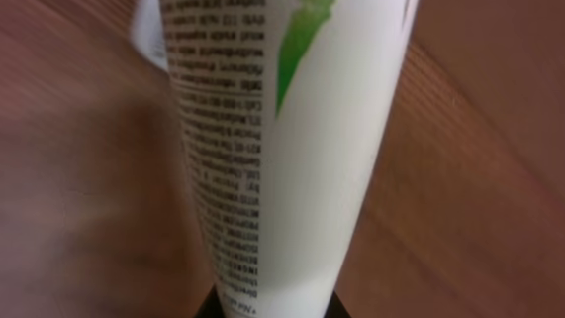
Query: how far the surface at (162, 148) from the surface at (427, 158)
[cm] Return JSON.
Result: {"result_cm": 21.9}
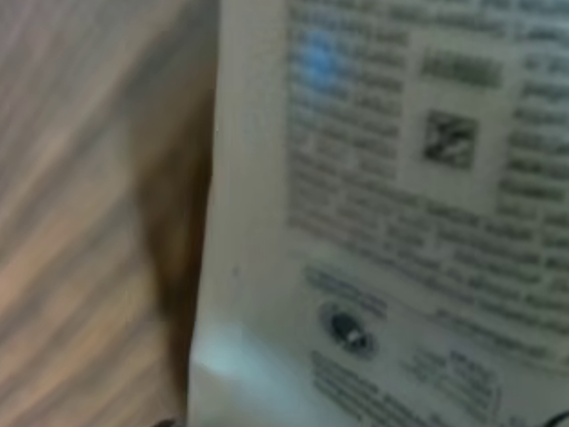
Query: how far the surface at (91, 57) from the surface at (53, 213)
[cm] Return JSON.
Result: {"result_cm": 2.9}
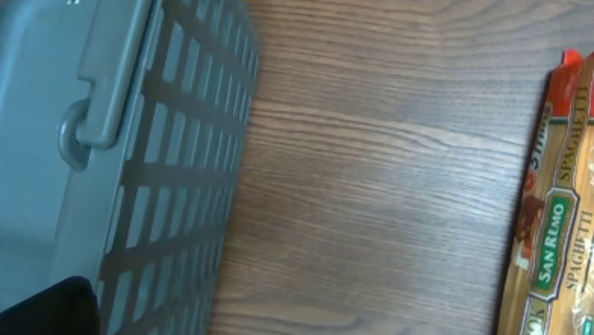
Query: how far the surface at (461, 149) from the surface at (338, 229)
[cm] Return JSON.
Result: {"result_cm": 12.1}
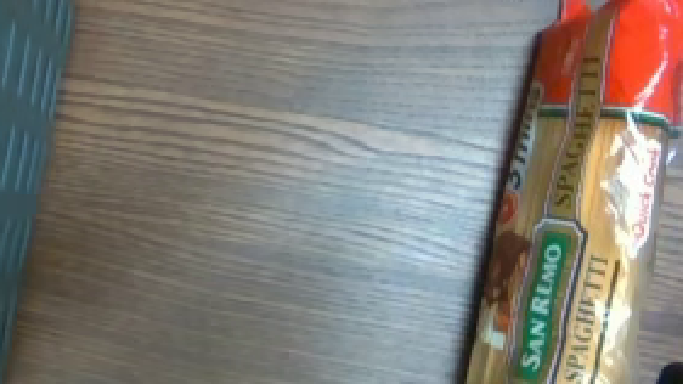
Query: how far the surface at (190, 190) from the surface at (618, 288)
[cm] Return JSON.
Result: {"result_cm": 20.4}
